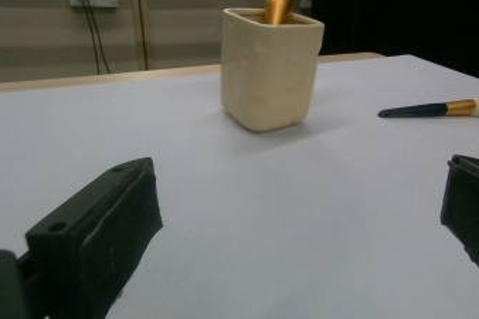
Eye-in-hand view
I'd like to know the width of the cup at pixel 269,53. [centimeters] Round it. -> around 9 centimeters
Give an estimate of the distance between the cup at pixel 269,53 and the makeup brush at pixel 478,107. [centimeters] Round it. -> around 32 centimeters
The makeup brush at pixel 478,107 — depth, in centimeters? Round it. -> around 41 centimeters
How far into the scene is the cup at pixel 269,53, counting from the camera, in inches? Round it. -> around 11 inches
